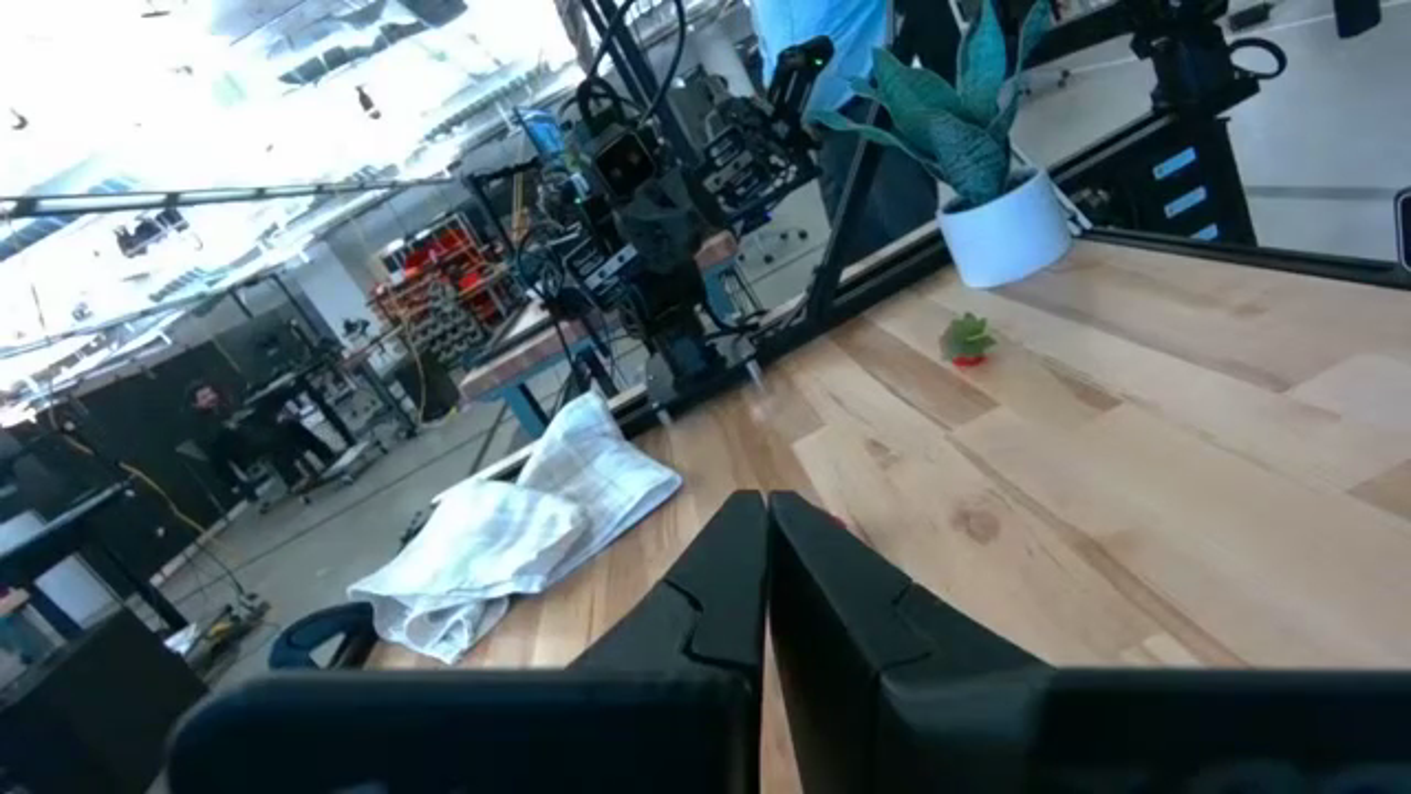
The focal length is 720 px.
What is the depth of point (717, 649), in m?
0.061
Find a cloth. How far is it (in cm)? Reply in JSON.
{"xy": [508, 539], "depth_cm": 61.1}
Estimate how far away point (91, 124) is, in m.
4.231
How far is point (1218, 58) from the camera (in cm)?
70.5
